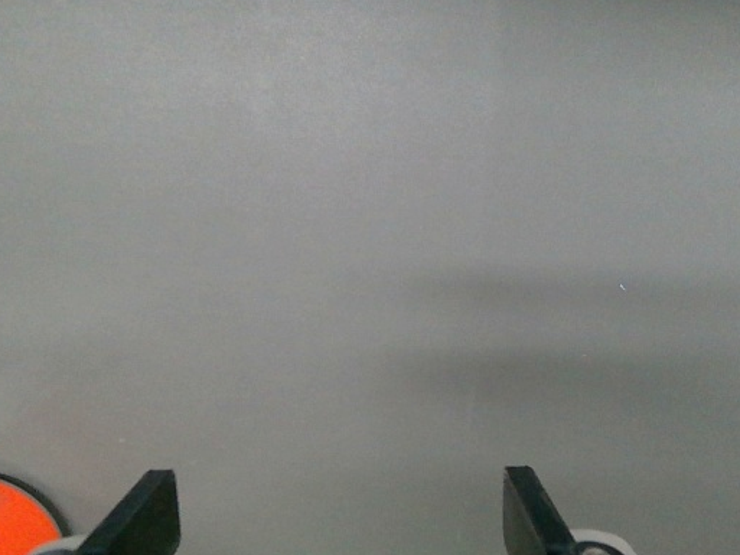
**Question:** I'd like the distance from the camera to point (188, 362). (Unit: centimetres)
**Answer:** Point (188, 362) lies at roughly 58.6 centimetres from the camera.

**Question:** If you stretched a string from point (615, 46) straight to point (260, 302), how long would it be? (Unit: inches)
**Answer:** The vector from point (615, 46) to point (260, 302) has a length of 16.0 inches.

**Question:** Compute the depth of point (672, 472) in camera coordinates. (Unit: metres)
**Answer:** Relative to the camera, point (672, 472) sits at a depth of 0.579 metres.

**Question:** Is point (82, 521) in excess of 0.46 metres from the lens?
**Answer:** yes

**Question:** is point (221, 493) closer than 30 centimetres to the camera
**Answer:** no

